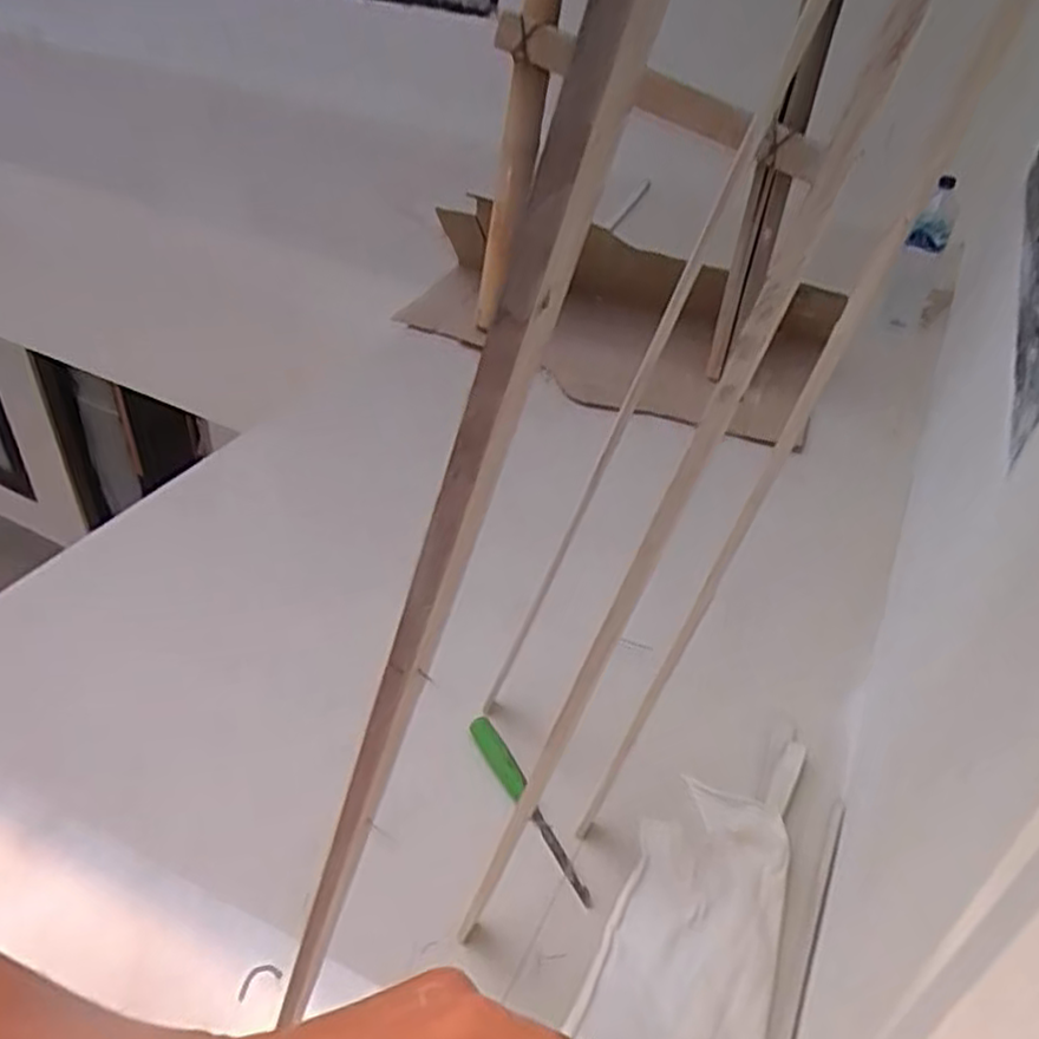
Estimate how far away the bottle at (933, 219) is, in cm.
166.9
